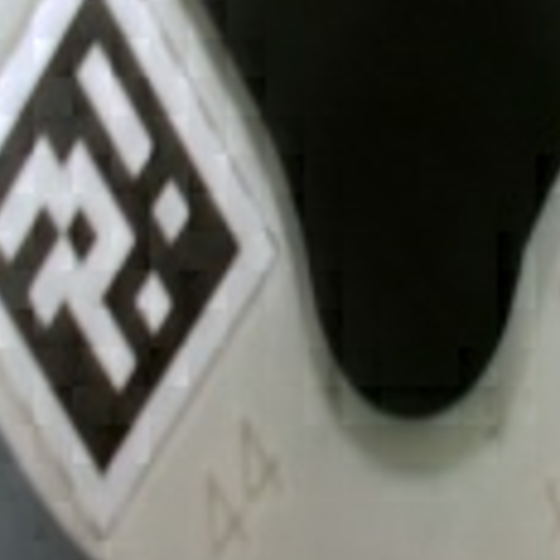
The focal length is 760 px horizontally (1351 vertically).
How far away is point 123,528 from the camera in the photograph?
0.082 meters

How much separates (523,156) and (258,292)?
0.172 feet

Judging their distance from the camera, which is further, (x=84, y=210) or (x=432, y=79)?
(x=432, y=79)

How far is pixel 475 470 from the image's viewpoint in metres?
0.078

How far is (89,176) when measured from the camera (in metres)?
0.080

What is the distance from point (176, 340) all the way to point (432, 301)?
0.049m

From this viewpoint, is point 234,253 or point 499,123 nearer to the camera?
point 234,253

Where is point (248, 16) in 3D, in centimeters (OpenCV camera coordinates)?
(-0.4, -2.2, 11.6)

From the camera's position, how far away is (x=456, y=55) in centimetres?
11.2

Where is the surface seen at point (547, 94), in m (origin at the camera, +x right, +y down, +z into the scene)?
(0.040, -0.016, 0.111)

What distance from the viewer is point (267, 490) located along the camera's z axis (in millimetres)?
80

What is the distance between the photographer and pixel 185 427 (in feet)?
0.266

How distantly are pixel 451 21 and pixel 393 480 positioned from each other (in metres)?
0.049

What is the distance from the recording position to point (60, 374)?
0.082m

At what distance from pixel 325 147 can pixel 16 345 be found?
0.163ft

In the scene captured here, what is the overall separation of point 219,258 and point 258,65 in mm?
41

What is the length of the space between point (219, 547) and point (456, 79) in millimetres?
56

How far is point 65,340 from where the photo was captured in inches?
3.21

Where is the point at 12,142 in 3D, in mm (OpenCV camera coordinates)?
(-26, -8, 80)

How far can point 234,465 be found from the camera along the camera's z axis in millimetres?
81
